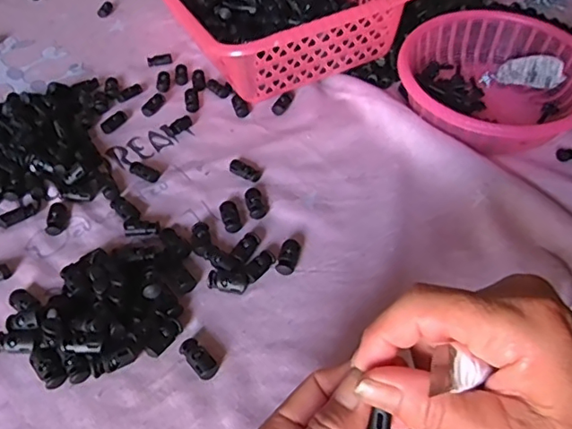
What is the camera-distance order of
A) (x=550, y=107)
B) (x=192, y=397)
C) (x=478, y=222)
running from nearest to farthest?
1. (x=192, y=397)
2. (x=478, y=222)
3. (x=550, y=107)

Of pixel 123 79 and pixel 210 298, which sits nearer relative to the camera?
pixel 210 298

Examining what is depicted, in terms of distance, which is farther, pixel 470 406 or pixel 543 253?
pixel 543 253

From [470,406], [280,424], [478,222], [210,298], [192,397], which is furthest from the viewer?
[478,222]

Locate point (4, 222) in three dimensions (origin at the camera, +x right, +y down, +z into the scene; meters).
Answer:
(-0.222, 0.006, 0.411)

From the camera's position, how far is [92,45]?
2.019 feet

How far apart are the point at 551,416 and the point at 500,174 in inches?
10.47

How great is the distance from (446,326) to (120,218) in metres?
0.28

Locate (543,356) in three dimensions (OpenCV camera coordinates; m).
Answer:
(0.096, 0.054, 0.213)

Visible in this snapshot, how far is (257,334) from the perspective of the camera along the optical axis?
36.1 centimetres

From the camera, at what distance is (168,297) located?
0.37m

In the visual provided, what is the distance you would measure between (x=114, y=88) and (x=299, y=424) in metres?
0.41

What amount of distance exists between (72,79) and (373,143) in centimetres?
32.4

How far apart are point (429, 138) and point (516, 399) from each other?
29.9 centimetres

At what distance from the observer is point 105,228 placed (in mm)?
416

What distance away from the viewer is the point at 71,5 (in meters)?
0.69

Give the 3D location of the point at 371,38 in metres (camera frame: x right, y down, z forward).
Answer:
(0.080, -0.167, 0.526)

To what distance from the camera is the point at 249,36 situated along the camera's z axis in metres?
0.52

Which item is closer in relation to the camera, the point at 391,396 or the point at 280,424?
the point at 391,396

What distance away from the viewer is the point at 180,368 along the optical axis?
13.33 inches

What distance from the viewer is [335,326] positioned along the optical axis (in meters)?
0.37

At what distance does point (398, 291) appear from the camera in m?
0.39

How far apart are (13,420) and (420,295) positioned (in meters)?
0.25
